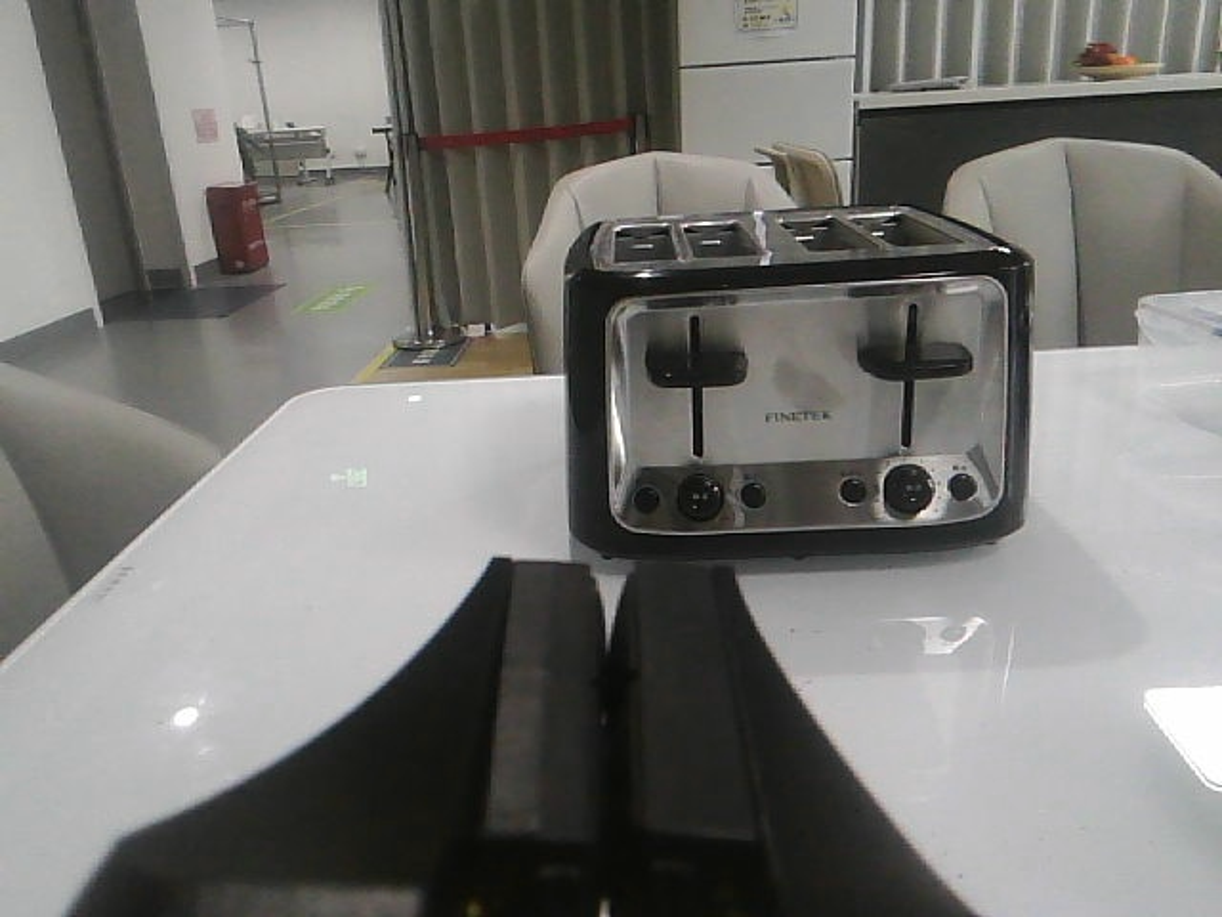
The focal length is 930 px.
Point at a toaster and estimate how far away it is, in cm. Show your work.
Location: (795, 383)
Opposite edges: (567, 389), (1027, 376)
Size in pixels = √((1027 - 567)² + (389 - 376)²) = 460 px
Physical size ≈ 24.8 cm
Depth = focal length × physical size / size in pixels = 930 × 24.8 / 460 = 50.1 cm
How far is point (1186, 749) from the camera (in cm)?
38.6
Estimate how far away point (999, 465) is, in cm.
51.7
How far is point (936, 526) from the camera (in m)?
0.524
